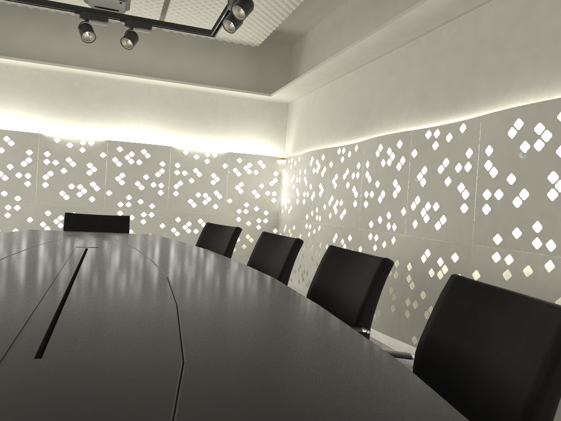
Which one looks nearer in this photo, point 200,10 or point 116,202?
point 200,10

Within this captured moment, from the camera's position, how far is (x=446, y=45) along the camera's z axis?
2.84 m

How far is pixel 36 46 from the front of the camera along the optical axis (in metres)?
4.56

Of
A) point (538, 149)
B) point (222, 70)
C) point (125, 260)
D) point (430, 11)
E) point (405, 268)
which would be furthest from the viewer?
point (222, 70)

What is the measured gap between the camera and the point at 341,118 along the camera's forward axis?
4107mm

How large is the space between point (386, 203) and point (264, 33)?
7.47 feet

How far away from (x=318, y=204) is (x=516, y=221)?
88.5 inches

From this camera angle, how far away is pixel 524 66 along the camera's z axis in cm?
229

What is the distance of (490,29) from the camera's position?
251 centimetres

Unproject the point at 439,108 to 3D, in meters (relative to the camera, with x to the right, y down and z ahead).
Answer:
(0.94, -0.60, 2.87)

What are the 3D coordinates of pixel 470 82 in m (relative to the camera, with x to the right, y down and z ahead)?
(1.03, -0.69, 2.63)

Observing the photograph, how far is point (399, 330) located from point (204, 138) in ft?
9.83

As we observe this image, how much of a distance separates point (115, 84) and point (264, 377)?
466 centimetres

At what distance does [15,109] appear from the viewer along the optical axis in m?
4.52

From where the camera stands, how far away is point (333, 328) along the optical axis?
982 millimetres

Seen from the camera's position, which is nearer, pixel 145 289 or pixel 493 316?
pixel 493 316

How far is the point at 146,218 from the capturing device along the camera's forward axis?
15.8 feet

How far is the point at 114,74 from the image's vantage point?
15.1ft

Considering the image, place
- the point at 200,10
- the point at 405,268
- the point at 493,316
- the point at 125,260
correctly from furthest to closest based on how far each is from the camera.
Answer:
the point at 200,10
the point at 405,268
the point at 125,260
the point at 493,316

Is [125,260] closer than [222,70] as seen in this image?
Yes

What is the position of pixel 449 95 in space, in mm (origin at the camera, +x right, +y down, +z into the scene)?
(970, -662, 2790)

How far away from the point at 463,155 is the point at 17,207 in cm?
397

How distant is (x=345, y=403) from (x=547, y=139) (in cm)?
197
